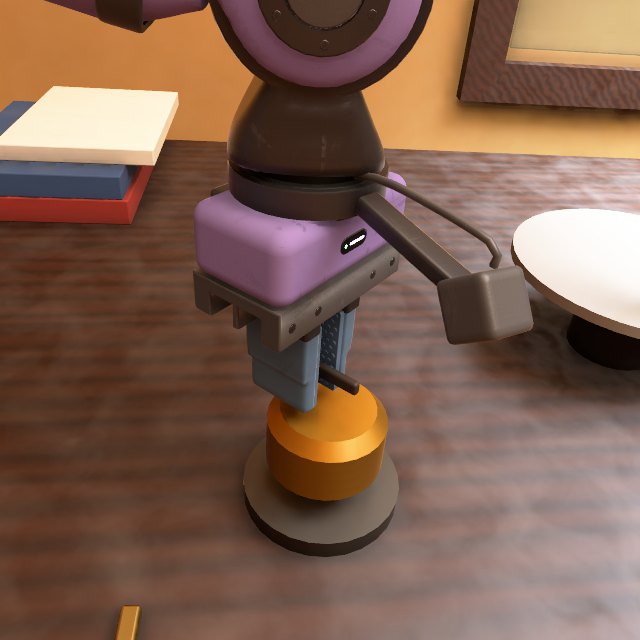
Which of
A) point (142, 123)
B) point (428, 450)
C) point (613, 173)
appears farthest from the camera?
point (613, 173)

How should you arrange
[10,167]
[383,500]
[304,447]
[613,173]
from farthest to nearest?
[613,173], [10,167], [383,500], [304,447]

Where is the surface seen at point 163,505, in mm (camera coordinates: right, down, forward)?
(-92, 109, 359)

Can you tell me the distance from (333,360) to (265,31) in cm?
17.1

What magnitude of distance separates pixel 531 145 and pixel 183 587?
3.201 ft

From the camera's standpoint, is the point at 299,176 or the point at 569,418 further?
the point at 569,418

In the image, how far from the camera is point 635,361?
491mm

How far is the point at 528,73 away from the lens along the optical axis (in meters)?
0.97

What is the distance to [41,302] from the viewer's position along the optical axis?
518mm

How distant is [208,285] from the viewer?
0.881 feet

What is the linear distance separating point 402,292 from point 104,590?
35.9 cm

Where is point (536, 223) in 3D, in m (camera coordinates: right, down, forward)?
(0.187, -0.083, 0.526)

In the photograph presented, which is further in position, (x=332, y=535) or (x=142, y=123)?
(x=142, y=123)

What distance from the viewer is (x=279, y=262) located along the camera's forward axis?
235 millimetres

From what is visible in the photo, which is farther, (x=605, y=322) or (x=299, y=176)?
(x=605, y=322)

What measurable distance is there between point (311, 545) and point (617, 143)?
3.315 feet

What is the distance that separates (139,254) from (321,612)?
39.7 centimetres

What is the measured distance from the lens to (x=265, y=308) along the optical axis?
0.824 feet

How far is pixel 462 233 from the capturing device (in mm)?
681

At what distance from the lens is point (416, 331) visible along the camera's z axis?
521 millimetres

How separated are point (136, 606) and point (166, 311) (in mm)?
268

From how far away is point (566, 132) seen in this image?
105.7 cm

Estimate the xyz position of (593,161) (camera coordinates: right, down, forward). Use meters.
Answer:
(0.408, -0.236, 0.909)
